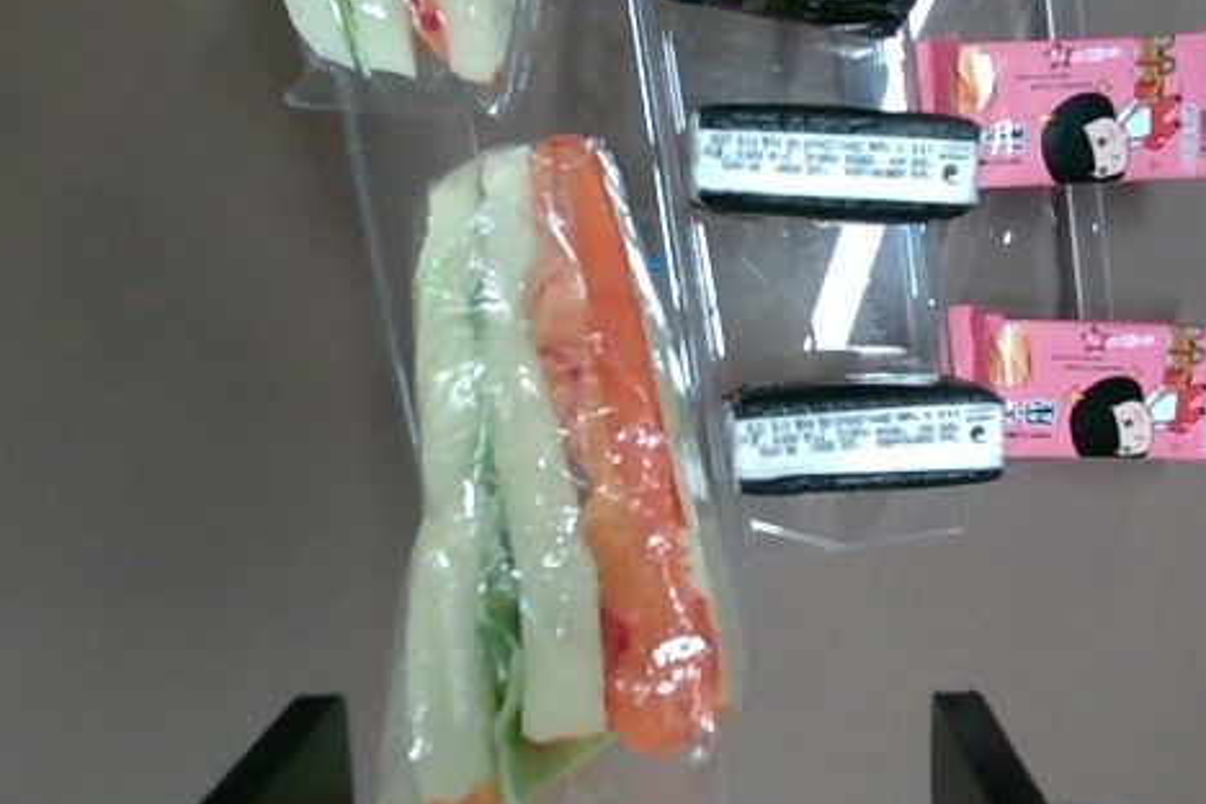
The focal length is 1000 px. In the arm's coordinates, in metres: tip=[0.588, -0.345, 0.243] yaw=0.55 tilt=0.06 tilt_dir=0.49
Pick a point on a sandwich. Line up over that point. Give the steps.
Sandwich: pixel (550, 490)
Where the gripper would land: (649, 693)
Error right in the image ≈ -0.017 m
Error up in the image ≈ 0.028 m
Image right, in the arm's axes = (cos(yaw), sin(yaw)) = (cos(0.55), sin(0.55)) = (0.853, 0.523)
Image up, in the arm's axes = (-sin(yaw), cos(yaw)) = (-0.523, 0.853)
Move = error right × image right + error up × image up = -0.017 × (0.853, 0.523) + 0.028 × (-0.523, 0.853) = (-0.029, 0.015) m
Goal = tip + move = (0.588, -0.345) + (-0.029, 0.015) = (0.559, -0.330) m
Length of the move = √((-0.029)² + 0.015²) = 0.033 m
Lined up to begin with (within 0.02 m)? 0.033 ≥ 0.02, so no
